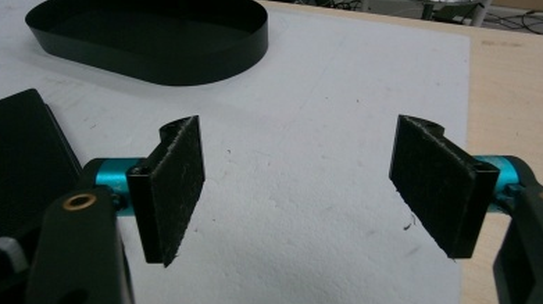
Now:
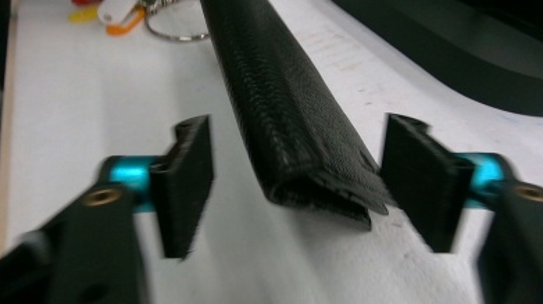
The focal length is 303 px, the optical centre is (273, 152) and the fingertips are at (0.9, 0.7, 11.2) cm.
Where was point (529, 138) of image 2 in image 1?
[221, 96]
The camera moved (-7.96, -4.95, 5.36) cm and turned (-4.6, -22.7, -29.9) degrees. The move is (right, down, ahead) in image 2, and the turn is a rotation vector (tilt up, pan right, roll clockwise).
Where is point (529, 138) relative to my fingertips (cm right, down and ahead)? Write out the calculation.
Same point in image 1: (221, 96)
Lens distortion: small
Corrected for the turn = (221, 96) rotated by (4.6, 22.7, 29.9) degrees = (381, 82)
Shift in x = 381 − 529 = -148 px
Pixels from centre = 381 − 273 = 108 px
Depth = (focal length × move right − pixels from centre × move ahead) / shift = (303 × (-7.96) − 108 × 5.36) / (-148) = (-2411.88 − 578.88) / (-148) = -2990.76 / (-148) = 20.2 cm
Right of the camera ≈ 17.3 cm
Down from the camera ≈ -1.0 cm
Offset = (right, down, depth) − fingertips = (17.3, -1.0, 20.2) − (0.9, 0.7, 11.2) = (16.4, -1.7, 9.0) cm
Between the fingers? no
